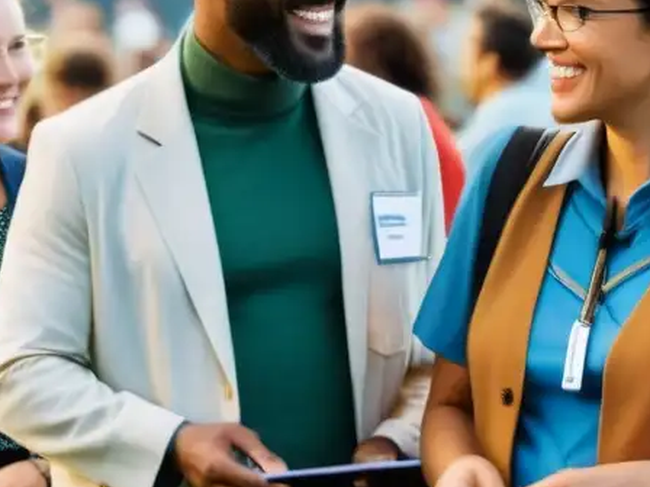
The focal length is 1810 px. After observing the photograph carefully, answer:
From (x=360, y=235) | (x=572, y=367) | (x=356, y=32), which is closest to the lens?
(x=572, y=367)

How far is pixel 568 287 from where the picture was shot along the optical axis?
2.56 metres

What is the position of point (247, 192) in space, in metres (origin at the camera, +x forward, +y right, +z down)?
(2.96, -0.13, -0.08)

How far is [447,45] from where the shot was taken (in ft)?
60.0

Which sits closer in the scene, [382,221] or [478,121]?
[382,221]

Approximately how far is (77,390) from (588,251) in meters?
0.81

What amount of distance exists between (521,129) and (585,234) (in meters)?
0.27

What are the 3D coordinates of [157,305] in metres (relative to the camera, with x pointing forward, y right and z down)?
(2.83, -0.26, 0.10)

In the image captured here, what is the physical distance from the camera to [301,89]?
3062mm

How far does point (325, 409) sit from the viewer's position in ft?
9.64

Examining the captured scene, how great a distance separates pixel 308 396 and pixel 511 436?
18.1 inches

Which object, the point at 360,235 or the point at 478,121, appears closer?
the point at 360,235

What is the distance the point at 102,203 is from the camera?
9.36 ft

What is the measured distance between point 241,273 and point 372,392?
11.6 inches

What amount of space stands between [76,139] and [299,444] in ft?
1.98

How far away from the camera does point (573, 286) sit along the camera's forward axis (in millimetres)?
2556

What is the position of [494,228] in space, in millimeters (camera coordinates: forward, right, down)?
(2683, 251, -22)

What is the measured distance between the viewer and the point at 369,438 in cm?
292

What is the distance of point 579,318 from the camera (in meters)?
2.52

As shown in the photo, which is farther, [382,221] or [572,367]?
[382,221]

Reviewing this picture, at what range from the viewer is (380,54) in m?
6.30

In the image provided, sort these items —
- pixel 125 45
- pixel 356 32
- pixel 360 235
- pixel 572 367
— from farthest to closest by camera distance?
1. pixel 125 45
2. pixel 356 32
3. pixel 360 235
4. pixel 572 367

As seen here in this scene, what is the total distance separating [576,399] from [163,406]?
2.22 feet
